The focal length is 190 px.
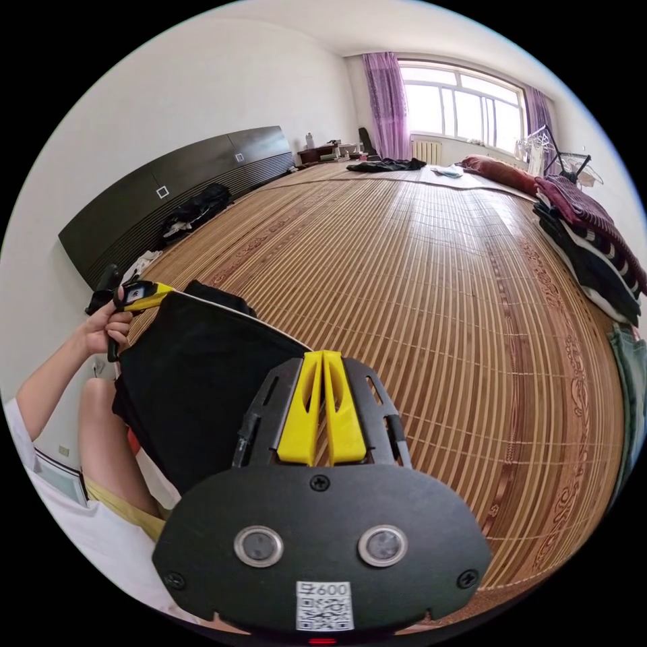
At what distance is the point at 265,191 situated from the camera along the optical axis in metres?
1.091

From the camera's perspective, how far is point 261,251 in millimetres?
511

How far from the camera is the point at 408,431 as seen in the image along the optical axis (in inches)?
7.81

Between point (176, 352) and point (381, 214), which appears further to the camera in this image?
point (381, 214)

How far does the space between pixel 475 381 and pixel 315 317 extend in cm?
27.3

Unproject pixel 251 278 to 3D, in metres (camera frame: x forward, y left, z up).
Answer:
(0.441, 0.177, 0.143)

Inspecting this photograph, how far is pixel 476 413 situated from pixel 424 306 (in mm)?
191

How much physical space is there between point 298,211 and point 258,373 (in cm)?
68.5

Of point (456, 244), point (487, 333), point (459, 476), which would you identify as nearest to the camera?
point (459, 476)

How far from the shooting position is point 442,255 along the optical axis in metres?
0.369

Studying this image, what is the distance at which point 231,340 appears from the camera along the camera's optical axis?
257mm

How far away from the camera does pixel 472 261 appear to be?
0.340m

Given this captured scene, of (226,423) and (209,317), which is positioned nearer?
(226,423)

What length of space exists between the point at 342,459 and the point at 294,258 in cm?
46.6

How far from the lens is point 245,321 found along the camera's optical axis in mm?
264

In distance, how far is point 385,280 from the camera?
1.159 ft

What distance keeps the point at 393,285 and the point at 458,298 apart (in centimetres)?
12.7

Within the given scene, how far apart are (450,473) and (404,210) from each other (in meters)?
0.708

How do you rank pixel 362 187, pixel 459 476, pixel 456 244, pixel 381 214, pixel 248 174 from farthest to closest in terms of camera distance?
pixel 248 174 → pixel 362 187 → pixel 381 214 → pixel 456 244 → pixel 459 476

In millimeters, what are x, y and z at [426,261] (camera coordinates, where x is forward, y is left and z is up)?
(367, -235, 165)

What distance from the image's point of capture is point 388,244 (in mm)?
423

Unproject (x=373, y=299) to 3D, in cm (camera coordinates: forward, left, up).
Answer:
(33.1, -9.3, 6.4)

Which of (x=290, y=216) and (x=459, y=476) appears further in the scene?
(x=290, y=216)
